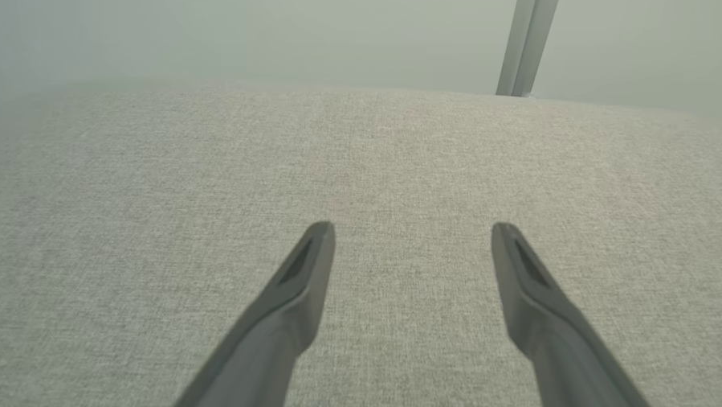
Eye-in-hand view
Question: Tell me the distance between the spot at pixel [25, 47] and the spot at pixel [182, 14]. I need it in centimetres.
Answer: approx. 29.1 cm

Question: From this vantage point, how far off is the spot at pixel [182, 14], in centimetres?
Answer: approx. 66.6 cm

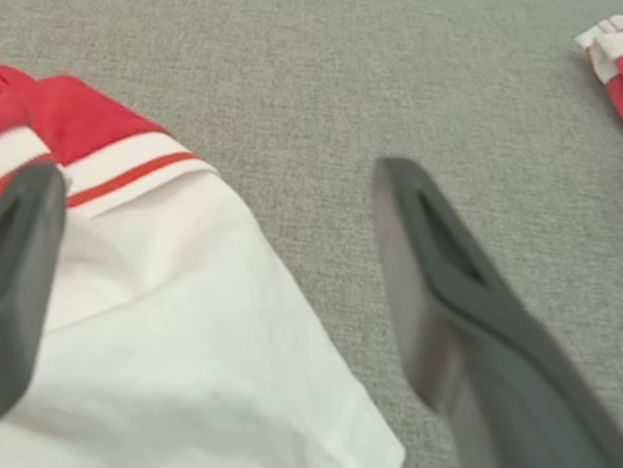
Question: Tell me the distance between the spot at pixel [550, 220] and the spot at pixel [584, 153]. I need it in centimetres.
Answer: approx. 4.9 cm

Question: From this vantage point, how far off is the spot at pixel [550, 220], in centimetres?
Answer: approx. 28.5 cm

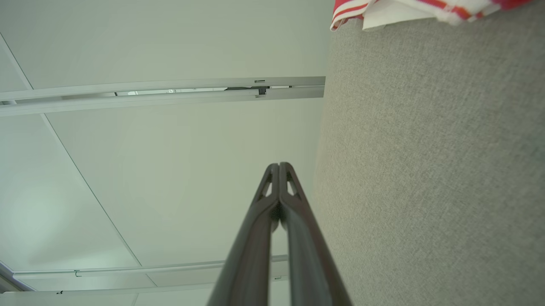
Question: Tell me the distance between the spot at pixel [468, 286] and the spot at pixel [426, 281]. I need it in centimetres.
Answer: approx. 3.9 cm

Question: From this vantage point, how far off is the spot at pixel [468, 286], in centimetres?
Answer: approx. 13.4 cm

